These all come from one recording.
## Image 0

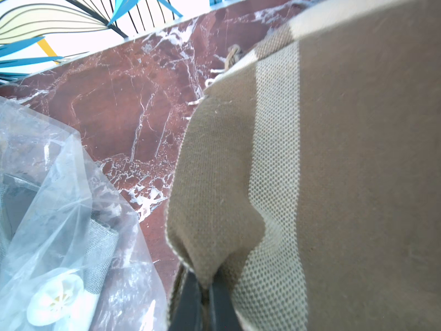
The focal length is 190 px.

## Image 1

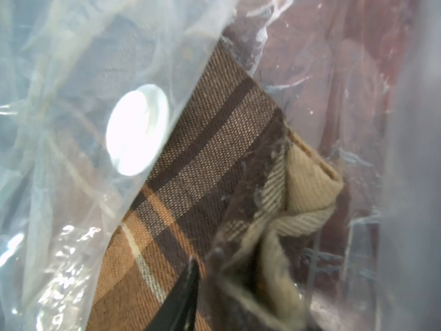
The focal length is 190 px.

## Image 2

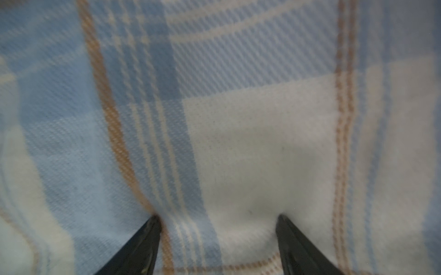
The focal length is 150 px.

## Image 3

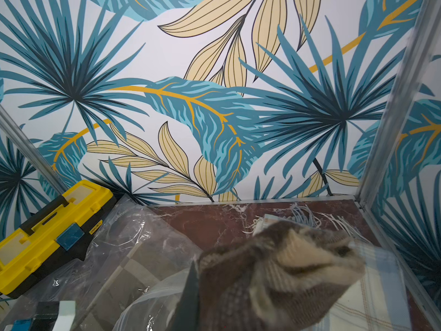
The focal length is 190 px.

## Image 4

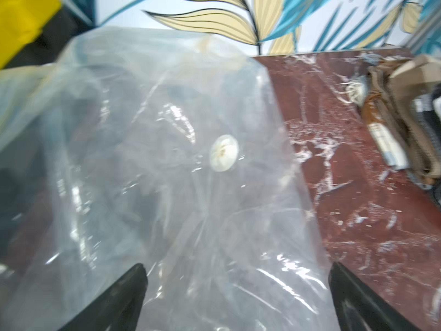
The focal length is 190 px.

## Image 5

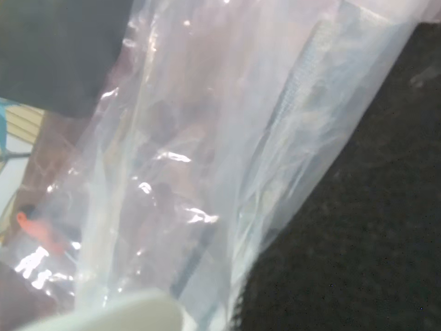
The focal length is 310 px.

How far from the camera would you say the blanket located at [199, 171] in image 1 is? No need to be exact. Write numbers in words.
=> eleven centimetres
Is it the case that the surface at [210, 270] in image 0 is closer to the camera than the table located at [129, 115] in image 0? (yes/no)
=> yes
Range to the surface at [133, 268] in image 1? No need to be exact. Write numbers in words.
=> twelve centimetres
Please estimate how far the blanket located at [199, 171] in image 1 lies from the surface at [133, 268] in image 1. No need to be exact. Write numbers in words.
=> seven centimetres
